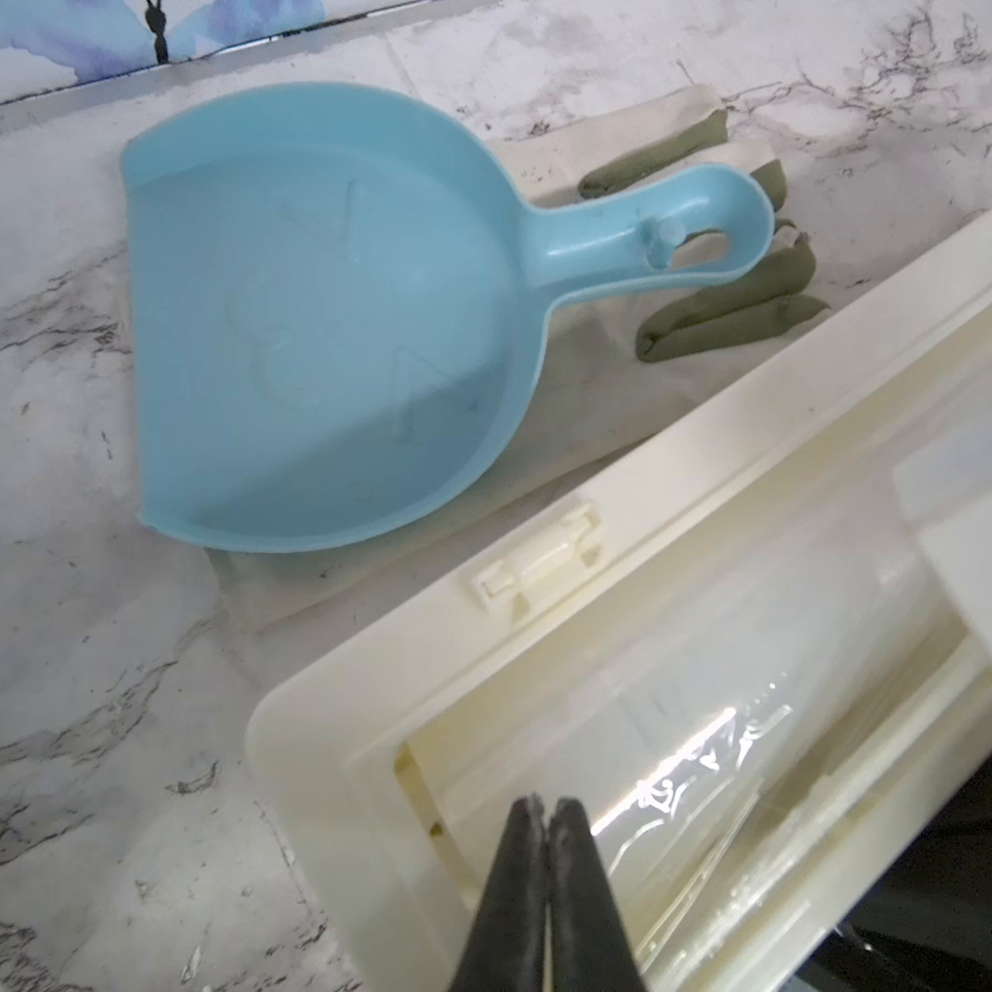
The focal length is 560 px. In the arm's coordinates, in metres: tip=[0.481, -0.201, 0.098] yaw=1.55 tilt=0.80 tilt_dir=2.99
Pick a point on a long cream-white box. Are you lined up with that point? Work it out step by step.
Long cream-white box: pixel (509, 651)
Going straight down, the gripper lands at: (537, 820)
Error right in the picture ≈ -0.006 m
Error up in the picture ≈ 0.026 m
Picture right, in the arm's axes = (cos(yaw), sin(yaw)) = (cos(1.55), sin(1.55)) = (0.021, 1.000)
Picture up, in the arm's axes = (-sin(yaw), cos(yaw)) = (-1.000, 0.021)
Move = error right * picture right + error up * picture up = -0.006 * (0.021, 1.000) + 0.026 * (-1.000, 0.021) = (-0.026, -0.005) m
New position = tip + move = (0.481, -0.201) + (-0.026, -0.005) = (0.455, -0.206) m
Distance to move = sqrt((-0.026)^2 + (-0.005)^2) = 0.026 m
Lined up (within 0.02 m)? 0.026 >= 0.02, so no
